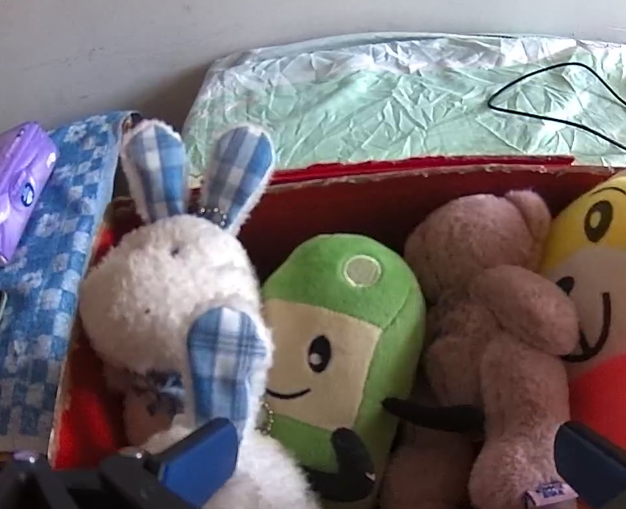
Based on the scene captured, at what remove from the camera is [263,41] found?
0.590 m

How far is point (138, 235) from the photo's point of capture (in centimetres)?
20.6

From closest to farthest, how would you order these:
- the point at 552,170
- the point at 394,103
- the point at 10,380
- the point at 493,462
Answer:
the point at 493,462, the point at 552,170, the point at 10,380, the point at 394,103

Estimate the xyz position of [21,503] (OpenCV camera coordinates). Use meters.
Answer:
(-0.061, 0.046, 0.075)

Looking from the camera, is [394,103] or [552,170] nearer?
[552,170]

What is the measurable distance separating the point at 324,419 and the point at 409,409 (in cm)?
3.4

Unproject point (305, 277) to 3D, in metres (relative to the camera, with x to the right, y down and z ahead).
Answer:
(-0.003, 0.009, 0.198)

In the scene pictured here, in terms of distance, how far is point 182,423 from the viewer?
164mm

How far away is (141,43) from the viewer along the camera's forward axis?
58.3 cm

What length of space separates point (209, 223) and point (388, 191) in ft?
0.281

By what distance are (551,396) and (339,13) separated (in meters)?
0.540

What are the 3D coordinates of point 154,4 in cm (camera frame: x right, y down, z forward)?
(-21.3, -31.6, 54.3)

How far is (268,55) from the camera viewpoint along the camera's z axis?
0.568 m

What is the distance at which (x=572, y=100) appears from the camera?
46.8 centimetres

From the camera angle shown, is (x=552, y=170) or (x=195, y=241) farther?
(x=552, y=170)

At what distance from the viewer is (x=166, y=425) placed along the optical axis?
19.7 cm

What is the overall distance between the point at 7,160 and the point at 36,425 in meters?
0.278

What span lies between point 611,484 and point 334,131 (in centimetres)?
42.2

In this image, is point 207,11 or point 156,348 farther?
point 207,11

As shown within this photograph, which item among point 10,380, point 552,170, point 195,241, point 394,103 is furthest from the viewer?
point 394,103

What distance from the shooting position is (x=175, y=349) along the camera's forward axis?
17.8 centimetres

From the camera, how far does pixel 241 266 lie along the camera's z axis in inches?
7.87

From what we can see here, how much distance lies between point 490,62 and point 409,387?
0.463m
